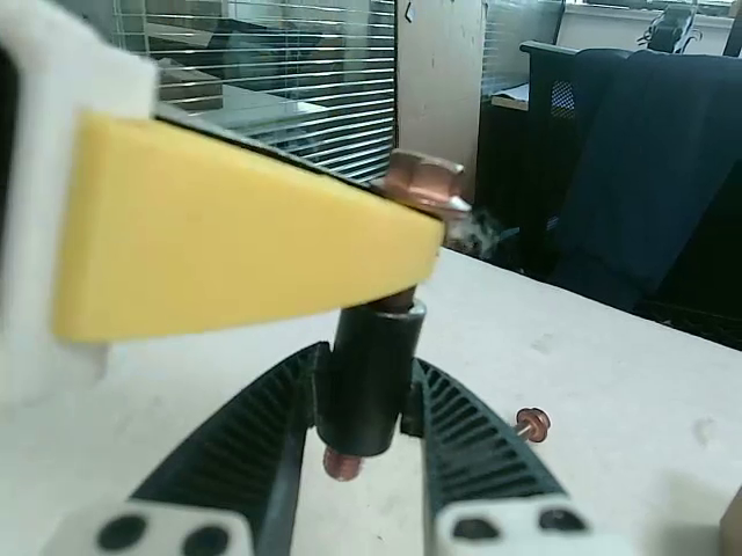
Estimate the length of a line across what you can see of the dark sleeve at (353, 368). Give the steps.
Physical size ~ 2.3 cm
Endpoints: (317, 361), (411, 380)
Size in the image = sqrt((411 - 317)**2 + (380 - 361)**2) = 96 px
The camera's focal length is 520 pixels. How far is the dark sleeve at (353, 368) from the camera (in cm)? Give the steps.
Distance = focal length * physical size / size in the image = 520 * 2.3 / 96 = 12.5 cm
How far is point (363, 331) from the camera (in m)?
0.118
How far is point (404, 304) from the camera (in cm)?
11.9
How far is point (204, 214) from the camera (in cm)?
6.5
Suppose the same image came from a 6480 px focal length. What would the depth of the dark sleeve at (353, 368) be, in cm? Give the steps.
Distance = focal length * physical size / size in the image = 6480 * 2.3 / 96 = 155.2 cm
